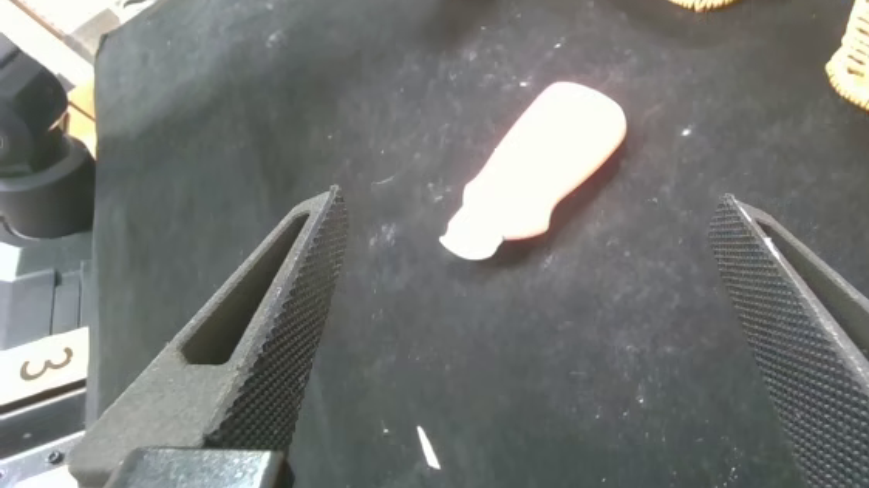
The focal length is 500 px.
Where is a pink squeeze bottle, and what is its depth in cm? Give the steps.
Pixel: (549, 153)
Opposite edges: (460, 256), (602, 93)
Size in the image = √((602 − 460)² + (256 − 93)²) = 216 px
True size ≈ 12.0 cm
Distance from the camera = focal length × true size / size in the image = 500 × 12.0 / 216 = 27.8 cm
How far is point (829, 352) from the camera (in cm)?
8.2
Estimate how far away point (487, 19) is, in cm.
39.2
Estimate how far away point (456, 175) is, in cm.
31.7
